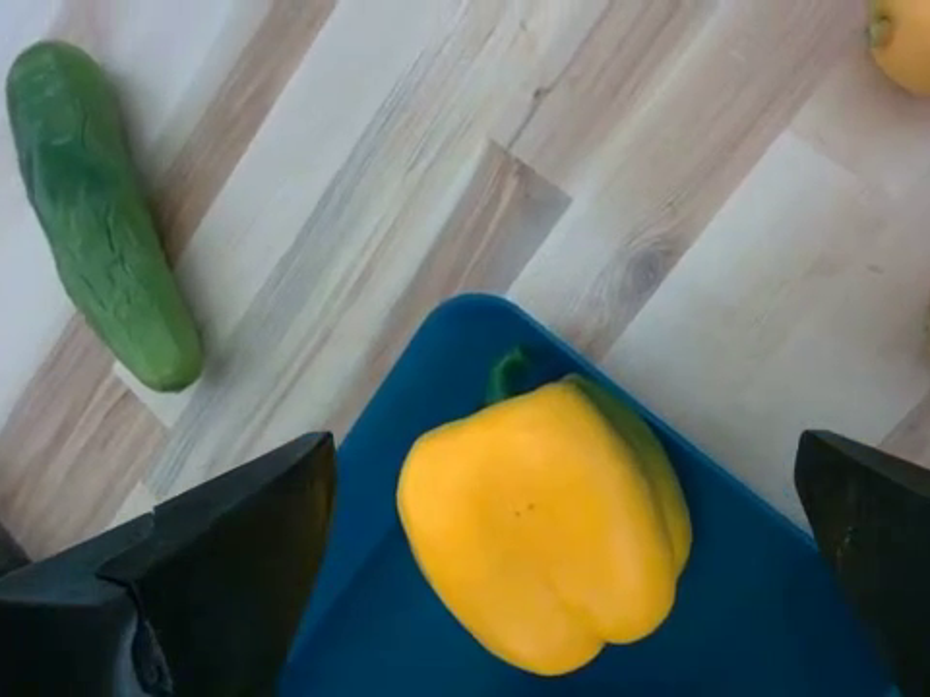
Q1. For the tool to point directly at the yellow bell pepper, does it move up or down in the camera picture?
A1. down

